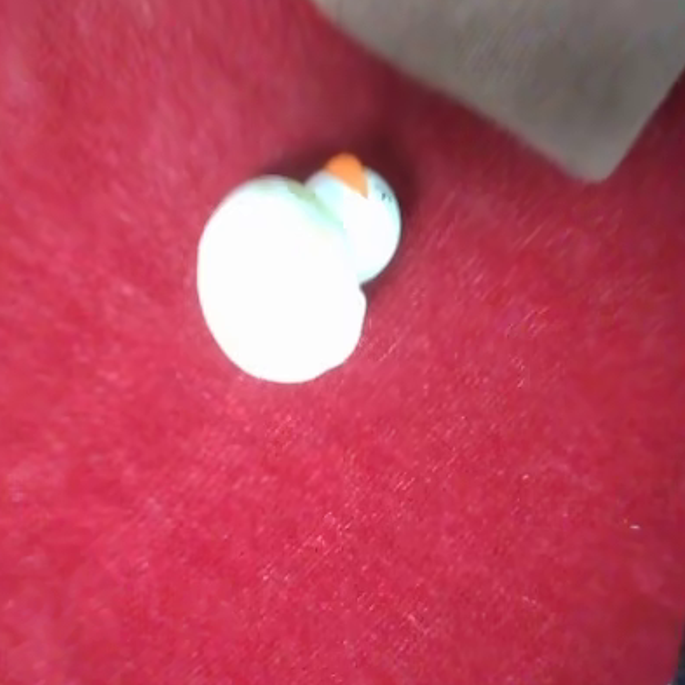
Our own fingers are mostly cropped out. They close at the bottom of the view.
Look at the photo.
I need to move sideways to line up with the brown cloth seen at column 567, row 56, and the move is 69 millimeters to the right.
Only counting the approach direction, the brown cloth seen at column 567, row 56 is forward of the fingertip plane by 144 millimeters.
